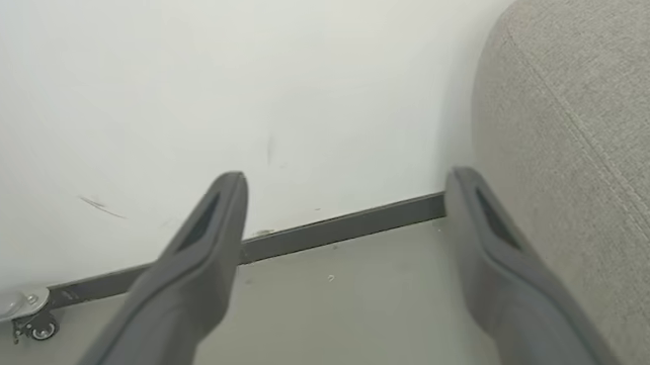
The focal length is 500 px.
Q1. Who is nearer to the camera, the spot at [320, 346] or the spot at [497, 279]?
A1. The spot at [497, 279]

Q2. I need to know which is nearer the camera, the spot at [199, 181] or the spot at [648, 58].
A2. The spot at [648, 58]

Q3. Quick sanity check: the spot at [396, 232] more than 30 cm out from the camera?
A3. Yes

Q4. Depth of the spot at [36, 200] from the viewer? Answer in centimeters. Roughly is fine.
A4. 66 cm

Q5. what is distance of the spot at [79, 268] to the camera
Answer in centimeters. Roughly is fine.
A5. 75 cm

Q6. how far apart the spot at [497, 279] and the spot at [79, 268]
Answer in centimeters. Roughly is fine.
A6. 78 cm

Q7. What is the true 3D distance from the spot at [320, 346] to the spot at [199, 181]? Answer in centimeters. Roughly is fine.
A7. 26 cm

